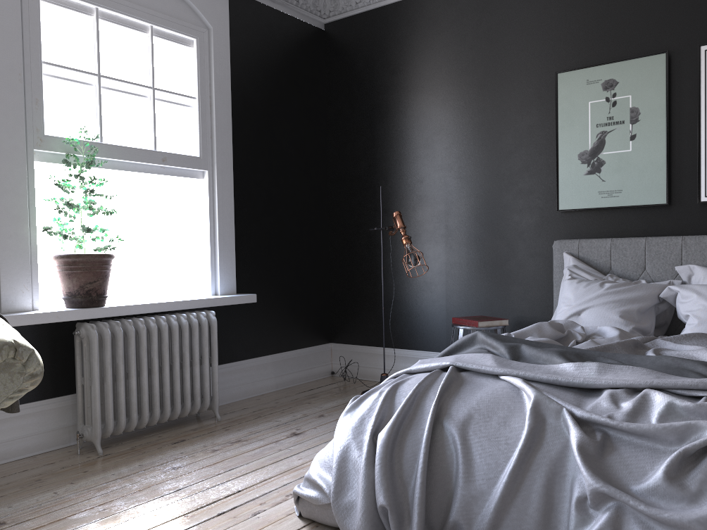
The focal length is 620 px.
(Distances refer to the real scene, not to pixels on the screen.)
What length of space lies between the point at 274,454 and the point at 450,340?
87.4 inches

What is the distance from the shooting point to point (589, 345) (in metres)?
3.25

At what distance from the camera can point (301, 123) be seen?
5981 mm

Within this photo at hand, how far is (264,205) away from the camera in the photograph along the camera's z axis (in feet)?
18.3

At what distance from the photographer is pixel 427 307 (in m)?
5.64

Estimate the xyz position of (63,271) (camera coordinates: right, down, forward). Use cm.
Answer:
(-181, 4, 388)

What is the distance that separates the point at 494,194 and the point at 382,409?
3042 mm

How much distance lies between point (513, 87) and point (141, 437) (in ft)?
12.8

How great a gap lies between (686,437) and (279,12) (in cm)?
503

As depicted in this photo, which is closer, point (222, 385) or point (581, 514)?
point (581, 514)

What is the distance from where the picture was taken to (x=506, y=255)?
17.0 ft

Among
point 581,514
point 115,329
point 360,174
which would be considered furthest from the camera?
point 360,174

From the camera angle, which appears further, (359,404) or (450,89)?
(450,89)

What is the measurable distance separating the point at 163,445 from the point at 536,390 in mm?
2644

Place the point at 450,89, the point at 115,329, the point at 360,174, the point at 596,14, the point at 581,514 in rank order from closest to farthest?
the point at 581,514
the point at 115,329
the point at 596,14
the point at 450,89
the point at 360,174

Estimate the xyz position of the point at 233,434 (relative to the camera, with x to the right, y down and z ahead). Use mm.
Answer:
(-822, 1162, 4252)

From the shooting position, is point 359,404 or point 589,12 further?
point 589,12

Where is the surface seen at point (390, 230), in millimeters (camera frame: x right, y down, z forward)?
(296, -276, 5011)

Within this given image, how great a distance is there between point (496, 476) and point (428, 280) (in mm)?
3446

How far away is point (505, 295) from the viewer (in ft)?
17.1

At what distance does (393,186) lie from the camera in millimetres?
5830

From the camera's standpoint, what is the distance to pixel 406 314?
227 inches

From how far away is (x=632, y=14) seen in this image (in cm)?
457
